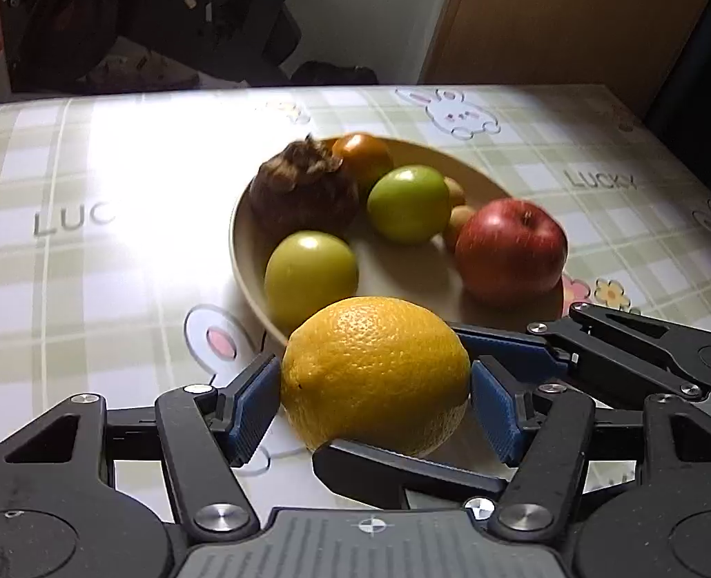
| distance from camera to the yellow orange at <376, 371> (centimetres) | 13 |
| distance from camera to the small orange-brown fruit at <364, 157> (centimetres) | 30 |
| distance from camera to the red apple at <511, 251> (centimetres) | 26 |
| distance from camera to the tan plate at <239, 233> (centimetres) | 27 |
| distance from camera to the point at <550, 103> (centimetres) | 50 |
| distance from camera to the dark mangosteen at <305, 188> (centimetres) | 26 |
